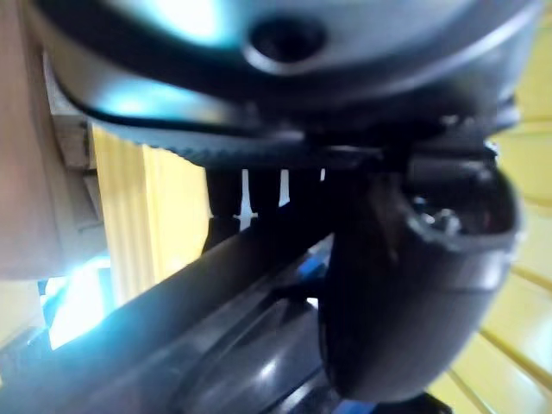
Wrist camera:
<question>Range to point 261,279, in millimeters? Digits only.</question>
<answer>70</answer>
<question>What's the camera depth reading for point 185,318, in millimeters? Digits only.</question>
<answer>64</answer>
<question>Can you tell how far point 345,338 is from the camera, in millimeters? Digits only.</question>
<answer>63</answer>
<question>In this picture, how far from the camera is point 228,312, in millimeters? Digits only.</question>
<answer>66</answer>
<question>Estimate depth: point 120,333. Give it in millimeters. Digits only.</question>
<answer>62</answer>
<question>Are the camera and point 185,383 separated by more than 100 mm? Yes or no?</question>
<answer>no</answer>
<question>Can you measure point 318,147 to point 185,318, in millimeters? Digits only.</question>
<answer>52</answer>
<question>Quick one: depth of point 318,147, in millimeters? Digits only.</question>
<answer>52</answer>
